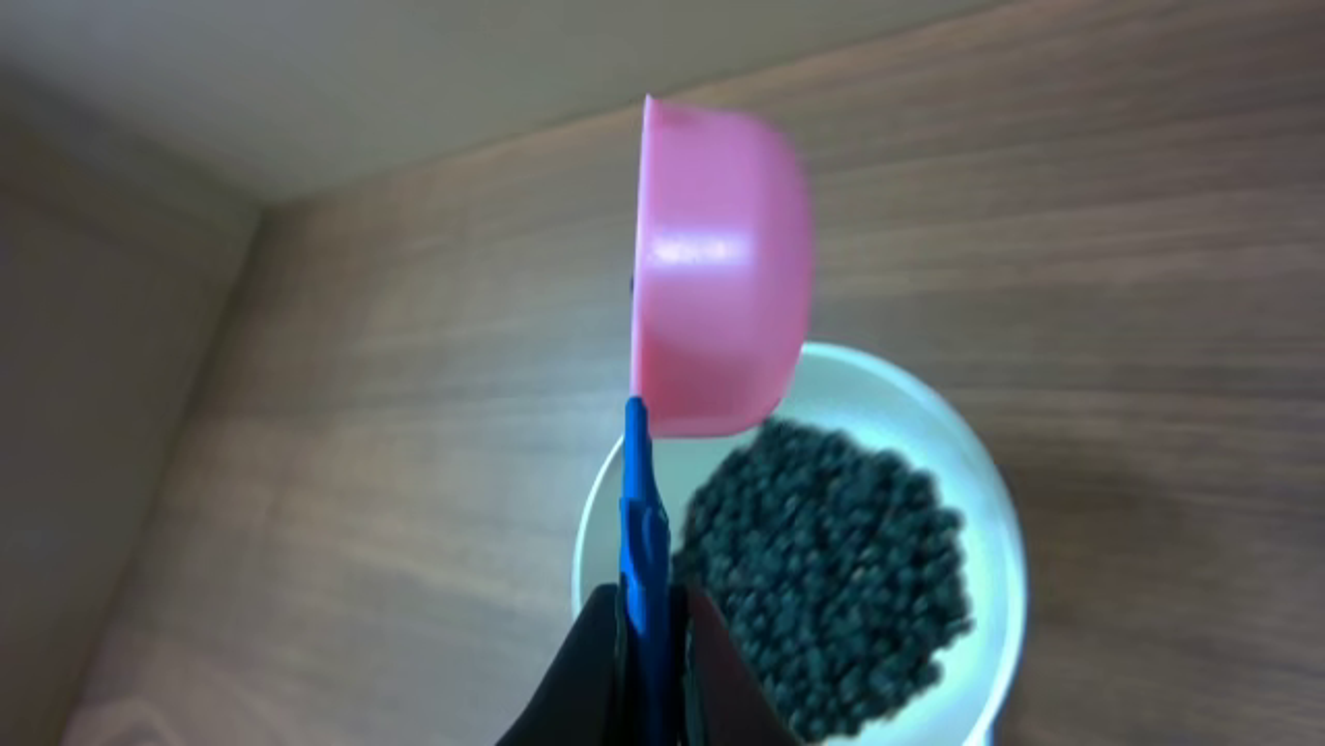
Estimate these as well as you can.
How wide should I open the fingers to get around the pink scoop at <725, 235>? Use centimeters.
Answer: It's about 3.2 centimeters across.
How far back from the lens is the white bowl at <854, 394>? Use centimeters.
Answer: Looks like 26.7 centimeters.
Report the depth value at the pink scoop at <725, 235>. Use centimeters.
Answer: Roughly 11.9 centimeters.
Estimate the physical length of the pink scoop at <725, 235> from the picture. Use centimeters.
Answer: 6.2 centimeters.
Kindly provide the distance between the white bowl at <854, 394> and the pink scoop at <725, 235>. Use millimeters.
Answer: Close to 166 millimeters.
